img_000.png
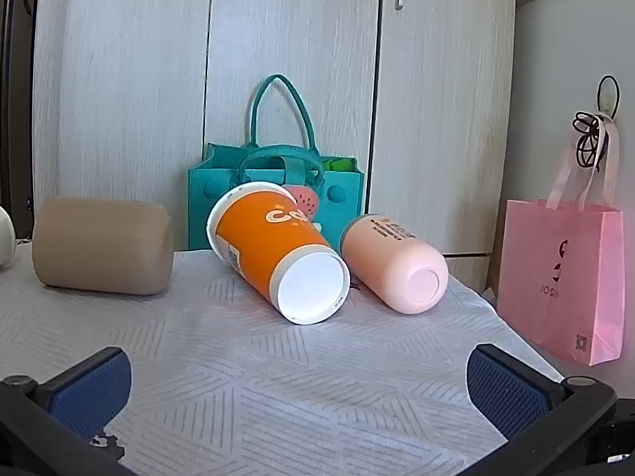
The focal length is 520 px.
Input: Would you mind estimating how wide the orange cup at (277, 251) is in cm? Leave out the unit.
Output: 6.8
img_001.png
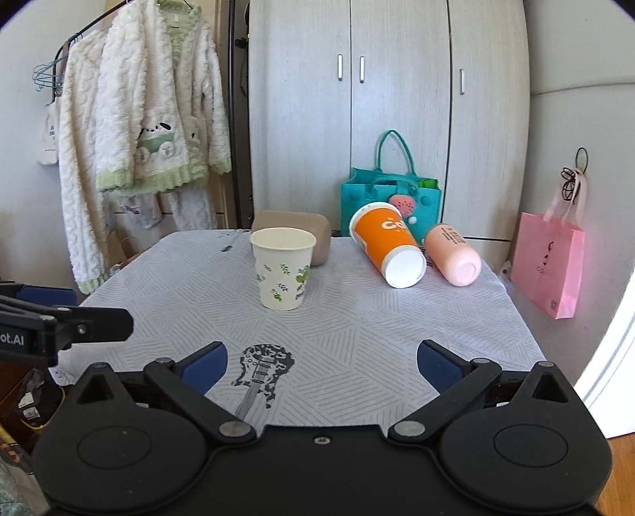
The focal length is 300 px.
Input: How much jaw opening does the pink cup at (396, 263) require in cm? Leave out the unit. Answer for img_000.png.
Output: 5.6
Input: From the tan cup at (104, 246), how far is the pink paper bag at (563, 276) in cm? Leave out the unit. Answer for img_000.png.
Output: 77.2
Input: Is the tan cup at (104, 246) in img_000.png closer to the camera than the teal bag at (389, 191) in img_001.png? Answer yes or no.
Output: Yes
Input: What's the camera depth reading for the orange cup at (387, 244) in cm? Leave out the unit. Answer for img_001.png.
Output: 37.5
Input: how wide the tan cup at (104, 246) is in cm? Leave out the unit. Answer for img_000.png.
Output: 7.2
